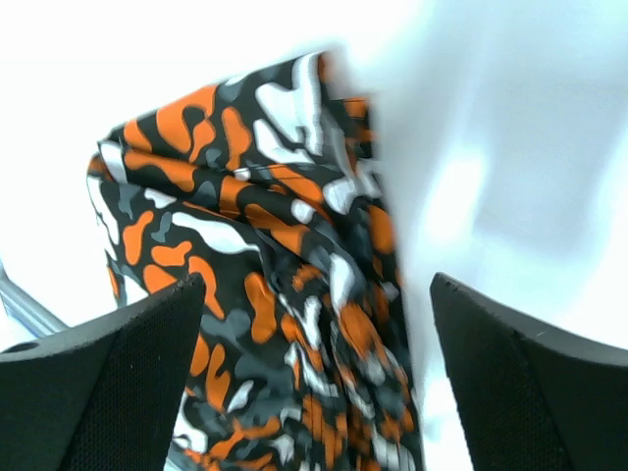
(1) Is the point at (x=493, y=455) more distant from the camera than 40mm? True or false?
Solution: true
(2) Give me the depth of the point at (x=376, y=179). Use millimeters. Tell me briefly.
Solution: Approximately 190mm.
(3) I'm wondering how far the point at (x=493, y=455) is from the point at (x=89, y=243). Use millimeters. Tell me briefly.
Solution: Close to 421mm.
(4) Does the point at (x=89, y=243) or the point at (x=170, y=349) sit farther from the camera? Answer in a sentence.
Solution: The point at (x=89, y=243) is deeper.
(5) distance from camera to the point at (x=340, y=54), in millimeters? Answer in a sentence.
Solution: It's about 181mm away.
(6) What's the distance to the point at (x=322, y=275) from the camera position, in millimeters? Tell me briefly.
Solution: Maybe 201mm.
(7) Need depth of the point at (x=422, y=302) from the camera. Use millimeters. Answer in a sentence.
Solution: The depth is 201mm.
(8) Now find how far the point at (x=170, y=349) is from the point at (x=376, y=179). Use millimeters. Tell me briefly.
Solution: Around 127mm, point to point.
